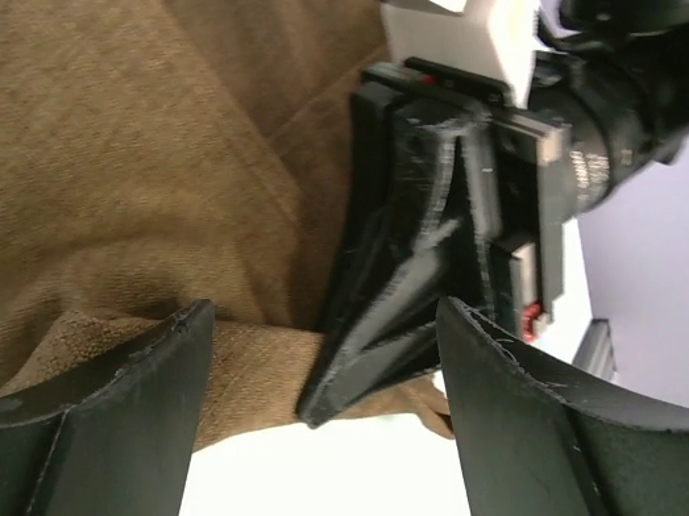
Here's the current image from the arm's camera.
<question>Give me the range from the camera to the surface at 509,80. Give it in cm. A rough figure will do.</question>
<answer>Roughly 14 centimeters.</answer>
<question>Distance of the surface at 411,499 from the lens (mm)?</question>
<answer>Estimated at 269 millimeters.</answer>
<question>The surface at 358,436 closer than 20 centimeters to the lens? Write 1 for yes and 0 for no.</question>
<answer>0</answer>
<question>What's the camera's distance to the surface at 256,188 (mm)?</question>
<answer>About 184 millimeters from the camera.</answer>
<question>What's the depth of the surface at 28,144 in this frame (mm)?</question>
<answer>123 millimeters, roughly.</answer>
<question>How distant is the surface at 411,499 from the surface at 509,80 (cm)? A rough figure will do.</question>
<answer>Estimated: 22 centimeters.</answer>
